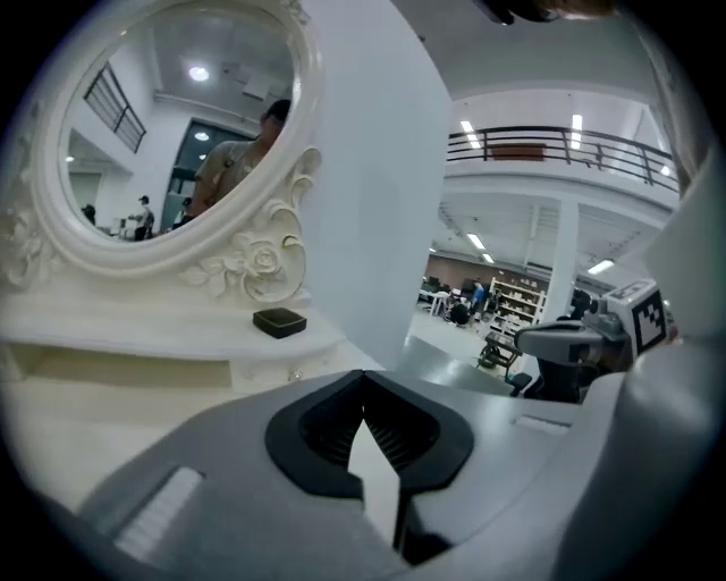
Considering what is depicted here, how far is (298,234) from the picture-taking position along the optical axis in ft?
1.007

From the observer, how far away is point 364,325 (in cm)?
56.4

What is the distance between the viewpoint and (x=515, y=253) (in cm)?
359.0

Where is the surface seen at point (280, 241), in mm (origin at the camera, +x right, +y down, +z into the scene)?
(-148, -87, 290)

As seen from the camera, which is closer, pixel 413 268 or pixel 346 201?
pixel 346 201

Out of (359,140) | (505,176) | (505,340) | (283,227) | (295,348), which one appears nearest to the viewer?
(295,348)

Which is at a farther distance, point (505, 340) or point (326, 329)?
point (505, 340)

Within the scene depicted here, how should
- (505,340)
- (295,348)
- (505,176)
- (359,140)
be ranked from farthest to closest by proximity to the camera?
1. (505,340)
2. (505,176)
3. (359,140)
4. (295,348)

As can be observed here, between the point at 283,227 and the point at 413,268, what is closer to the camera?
the point at 283,227

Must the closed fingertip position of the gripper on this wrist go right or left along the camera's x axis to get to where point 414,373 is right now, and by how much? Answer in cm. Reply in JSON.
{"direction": "right", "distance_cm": 58.2}

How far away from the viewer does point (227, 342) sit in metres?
0.177

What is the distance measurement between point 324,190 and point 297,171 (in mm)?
97

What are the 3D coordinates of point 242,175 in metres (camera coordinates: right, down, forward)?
(-0.204, -0.194, 0.225)

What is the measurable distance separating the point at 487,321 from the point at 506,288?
1.090 metres

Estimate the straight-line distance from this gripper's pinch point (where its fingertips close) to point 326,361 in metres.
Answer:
0.197

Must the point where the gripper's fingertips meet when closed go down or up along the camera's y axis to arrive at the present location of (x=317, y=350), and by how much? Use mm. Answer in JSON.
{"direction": "down", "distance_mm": 39}

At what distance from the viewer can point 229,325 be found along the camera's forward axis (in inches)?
8.46

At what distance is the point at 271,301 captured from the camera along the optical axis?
0.300 m

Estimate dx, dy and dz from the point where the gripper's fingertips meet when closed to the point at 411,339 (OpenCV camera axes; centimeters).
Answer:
(80.5, 79.0, 256.4)

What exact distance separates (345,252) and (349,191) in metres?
0.159

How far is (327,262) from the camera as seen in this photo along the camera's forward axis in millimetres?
414

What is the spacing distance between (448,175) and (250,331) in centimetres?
332.3

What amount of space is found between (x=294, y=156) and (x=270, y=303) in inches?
10.80

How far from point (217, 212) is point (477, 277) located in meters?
5.642

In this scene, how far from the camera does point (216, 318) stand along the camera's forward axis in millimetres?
216

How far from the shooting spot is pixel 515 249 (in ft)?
11.527

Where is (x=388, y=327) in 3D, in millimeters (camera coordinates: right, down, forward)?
(107, 154, 662)
